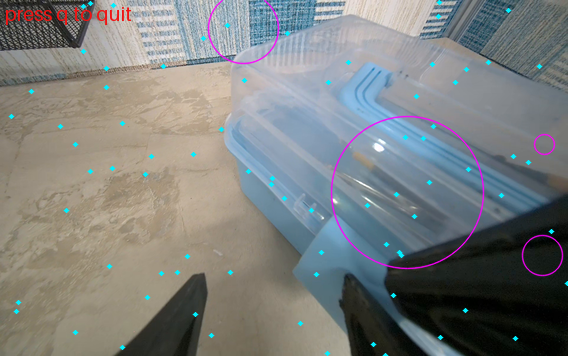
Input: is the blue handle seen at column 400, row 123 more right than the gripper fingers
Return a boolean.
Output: True
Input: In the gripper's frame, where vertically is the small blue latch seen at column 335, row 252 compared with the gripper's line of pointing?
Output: 1.0 centimetres up.
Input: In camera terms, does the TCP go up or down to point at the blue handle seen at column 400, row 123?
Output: Up.
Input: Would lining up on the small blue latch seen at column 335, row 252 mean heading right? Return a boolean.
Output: True
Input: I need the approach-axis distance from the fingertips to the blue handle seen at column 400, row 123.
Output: 3.3 centimetres.
